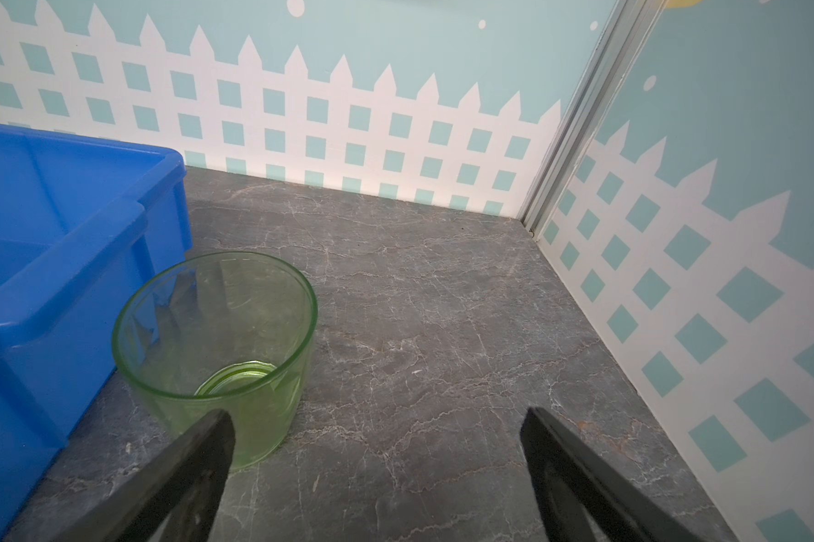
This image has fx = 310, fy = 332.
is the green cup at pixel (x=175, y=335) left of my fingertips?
Yes
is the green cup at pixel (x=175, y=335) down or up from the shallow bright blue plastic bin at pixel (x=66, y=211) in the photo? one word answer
Down
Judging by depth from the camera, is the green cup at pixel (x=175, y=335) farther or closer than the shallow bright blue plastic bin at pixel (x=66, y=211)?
Closer
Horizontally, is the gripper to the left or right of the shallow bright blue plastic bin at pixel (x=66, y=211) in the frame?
Right
